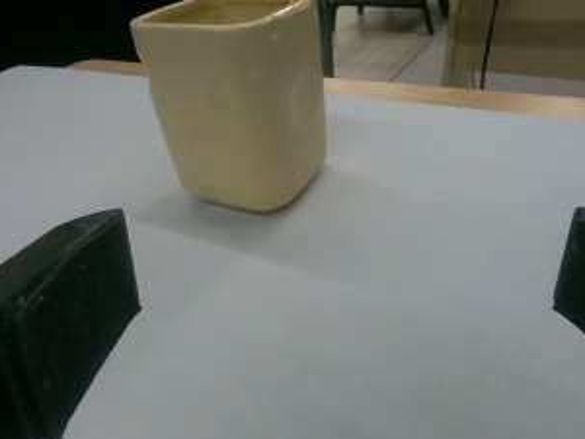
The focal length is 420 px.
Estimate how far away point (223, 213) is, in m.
0.27
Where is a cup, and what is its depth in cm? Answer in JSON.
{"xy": [229, 51], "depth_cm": 19.9}
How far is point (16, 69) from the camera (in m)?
0.61
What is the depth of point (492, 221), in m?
0.24
